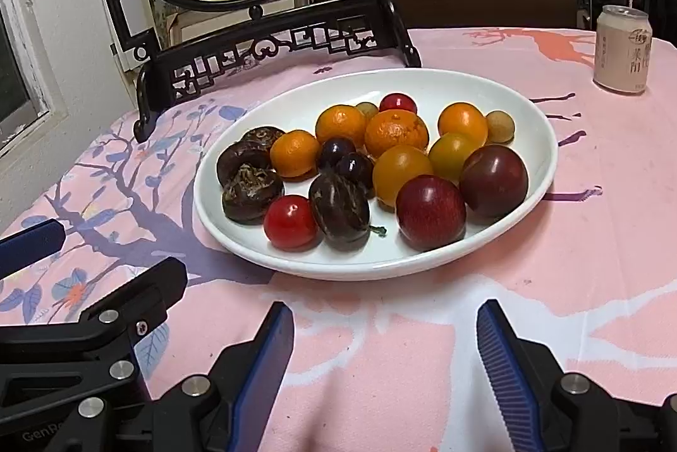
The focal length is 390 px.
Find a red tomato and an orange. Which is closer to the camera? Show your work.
Red tomato: at (289, 226), depth: about 21.0 cm
Orange: at (394, 126), depth: about 26.2 cm
Compare the depths: 21.0 < 26.2
Closer: red tomato
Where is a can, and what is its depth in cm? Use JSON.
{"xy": [622, 29], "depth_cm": 31.1}
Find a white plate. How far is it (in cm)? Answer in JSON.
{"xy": [370, 89], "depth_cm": 36.1}
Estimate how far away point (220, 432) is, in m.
0.065
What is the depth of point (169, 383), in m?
0.169
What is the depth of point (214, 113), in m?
0.430
